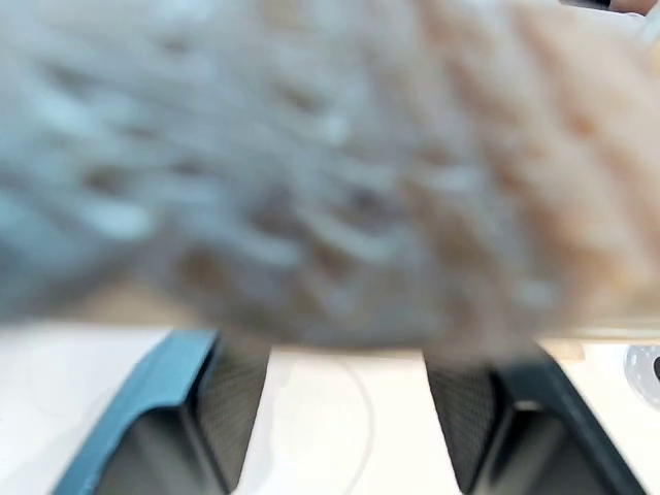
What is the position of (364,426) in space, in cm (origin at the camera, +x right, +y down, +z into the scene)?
(2.0, 10.6, 20.4)

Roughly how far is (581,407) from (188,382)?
0.239 ft

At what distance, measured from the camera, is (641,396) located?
0.22 meters

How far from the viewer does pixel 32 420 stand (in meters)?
0.20

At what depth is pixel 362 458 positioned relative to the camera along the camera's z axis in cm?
19.8

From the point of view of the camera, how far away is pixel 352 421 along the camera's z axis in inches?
8.09

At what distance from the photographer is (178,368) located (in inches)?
2.29

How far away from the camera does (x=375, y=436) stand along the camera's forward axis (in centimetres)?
20.2

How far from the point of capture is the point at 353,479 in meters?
0.19

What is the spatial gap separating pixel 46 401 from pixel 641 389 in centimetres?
41.5

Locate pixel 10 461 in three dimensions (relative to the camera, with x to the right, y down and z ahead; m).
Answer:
(-0.200, 0.123, 0.186)

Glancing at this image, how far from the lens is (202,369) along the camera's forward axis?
0.06 metres

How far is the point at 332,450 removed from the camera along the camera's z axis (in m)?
0.20

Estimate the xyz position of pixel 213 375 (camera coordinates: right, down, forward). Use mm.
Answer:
(-23, 22, 61)
